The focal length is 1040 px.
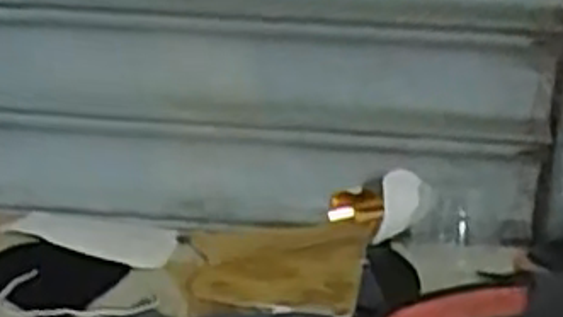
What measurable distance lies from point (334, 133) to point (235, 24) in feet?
0.358

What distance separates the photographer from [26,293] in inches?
25.36

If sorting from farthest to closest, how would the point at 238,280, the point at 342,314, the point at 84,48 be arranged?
1. the point at 84,48
2. the point at 238,280
3. the point at 342,314

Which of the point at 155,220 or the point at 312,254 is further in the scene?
the point at 155,220

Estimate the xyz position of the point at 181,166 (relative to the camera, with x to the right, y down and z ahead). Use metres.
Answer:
(-0.076, 0.006, 0.788)

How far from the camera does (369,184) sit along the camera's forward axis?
77.3 centimetres

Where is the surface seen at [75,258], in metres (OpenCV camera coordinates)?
(-0.144, 0.069, 0.716)

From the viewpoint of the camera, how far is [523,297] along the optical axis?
1.973ft

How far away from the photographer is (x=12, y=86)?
76.2 centimetres

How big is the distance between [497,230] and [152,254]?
26.4 cm

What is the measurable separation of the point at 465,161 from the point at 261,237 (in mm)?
161

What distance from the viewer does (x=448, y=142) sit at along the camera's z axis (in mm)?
764

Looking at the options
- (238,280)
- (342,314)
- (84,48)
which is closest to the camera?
(342,314)

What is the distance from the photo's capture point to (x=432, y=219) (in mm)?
756

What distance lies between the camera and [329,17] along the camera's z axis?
0.734 meters

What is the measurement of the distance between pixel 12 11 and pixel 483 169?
1.176 ft

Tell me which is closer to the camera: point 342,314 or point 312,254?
point 342,314

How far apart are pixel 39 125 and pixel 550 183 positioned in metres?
0.381

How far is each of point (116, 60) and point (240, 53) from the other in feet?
0.304

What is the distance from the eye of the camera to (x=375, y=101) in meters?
0.779

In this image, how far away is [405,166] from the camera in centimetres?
78.3

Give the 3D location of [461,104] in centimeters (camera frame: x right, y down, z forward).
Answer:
(13.3, -3.9, 78.9)
